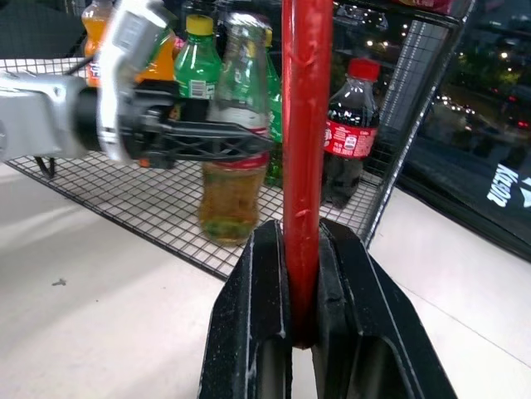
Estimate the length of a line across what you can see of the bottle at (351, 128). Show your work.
Real size ≈ 16.1 cm
Opposite edges: (341, 208), (361, 59)
Size in pixels = √((361 − 341)² + (208 − 59)²) = 150 px
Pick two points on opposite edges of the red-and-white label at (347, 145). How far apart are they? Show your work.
Real size ≈ 3.1 cm
Opposite edges: (346, 158), (351, 127)
Size in pixels = √((351 − 346)² + (158 − 127)²) = 31 px
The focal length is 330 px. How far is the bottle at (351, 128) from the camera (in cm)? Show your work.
Distance = focal length × real size ÷ size in pixels = 330 × 16.1 ÷ 150 = 35.4 cm
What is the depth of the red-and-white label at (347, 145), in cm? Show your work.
Distance = focal length × real size ÷ size in pixels = 330 × 3.1 ÷ 31 = 33.0 cm
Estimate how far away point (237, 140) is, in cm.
23.7
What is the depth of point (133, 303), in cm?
23.3
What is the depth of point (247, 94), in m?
0.246
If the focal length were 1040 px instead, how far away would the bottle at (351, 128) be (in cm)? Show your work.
Distance = focal length × real size ÷ size in pixels = 1040 × 16.1 ÷ 150 = 111.6 cm
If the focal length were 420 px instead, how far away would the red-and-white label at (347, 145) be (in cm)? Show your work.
Distance = focal length × real size ÷ size in pixels = 420 × 3.1 ÷ 31 = 42.0 cm
